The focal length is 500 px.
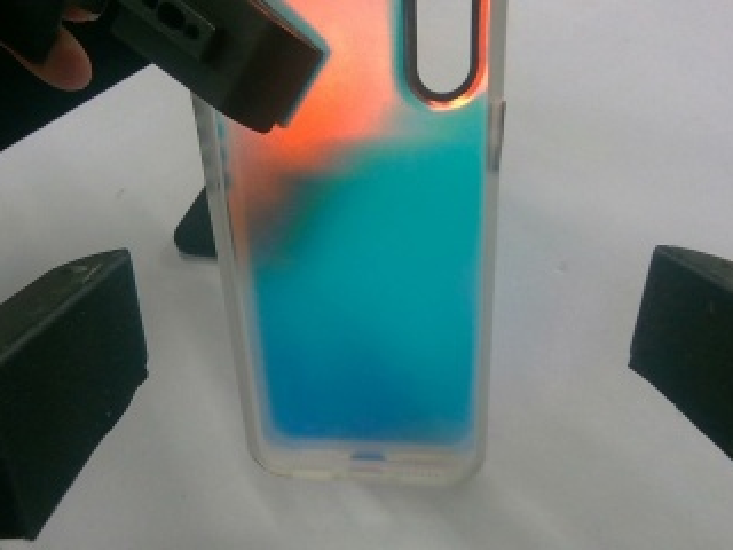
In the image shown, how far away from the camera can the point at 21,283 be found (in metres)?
0.29

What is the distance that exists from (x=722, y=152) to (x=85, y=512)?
325 millimetres

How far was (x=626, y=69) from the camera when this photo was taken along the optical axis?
297mm

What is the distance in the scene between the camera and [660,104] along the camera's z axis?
272 mm

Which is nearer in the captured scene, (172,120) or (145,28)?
(145,28)

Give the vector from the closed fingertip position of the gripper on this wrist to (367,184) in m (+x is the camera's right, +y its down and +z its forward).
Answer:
(-0.005, -0.029, 0.013)

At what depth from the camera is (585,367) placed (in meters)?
0.19

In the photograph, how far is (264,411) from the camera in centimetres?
15.6

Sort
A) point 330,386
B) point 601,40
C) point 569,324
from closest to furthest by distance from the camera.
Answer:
point 330,386 → point 569,324 → point 601,40

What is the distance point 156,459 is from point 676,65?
13.45 inches

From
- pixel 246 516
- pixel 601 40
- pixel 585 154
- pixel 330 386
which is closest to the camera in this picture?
pixel 330 386

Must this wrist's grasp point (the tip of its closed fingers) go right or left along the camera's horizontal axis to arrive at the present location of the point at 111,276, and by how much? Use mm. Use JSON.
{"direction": "left", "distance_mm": 46}

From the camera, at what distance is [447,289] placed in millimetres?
135

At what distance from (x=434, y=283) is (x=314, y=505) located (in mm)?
99

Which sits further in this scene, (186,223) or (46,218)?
(46,218)

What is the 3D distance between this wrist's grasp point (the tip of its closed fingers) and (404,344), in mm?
35

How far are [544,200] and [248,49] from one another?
0.18 metres

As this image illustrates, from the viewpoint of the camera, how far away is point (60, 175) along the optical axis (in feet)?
1.17

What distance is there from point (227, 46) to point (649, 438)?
17.5 cm

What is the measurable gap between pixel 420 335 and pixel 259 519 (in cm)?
9.7

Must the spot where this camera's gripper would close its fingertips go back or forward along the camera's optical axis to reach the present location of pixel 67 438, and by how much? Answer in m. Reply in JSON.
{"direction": "back", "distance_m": 0.048}

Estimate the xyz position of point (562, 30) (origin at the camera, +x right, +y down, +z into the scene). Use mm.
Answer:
(131, -164, 336)

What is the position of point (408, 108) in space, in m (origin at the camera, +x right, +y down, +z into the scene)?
(0.010, -0.039, 0.117)

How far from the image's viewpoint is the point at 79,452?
0.07 metres

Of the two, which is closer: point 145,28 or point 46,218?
point 145,28

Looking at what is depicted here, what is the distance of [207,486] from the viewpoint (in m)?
0.19

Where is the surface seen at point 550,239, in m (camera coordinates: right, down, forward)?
(0.085, -0.016, 0.231)
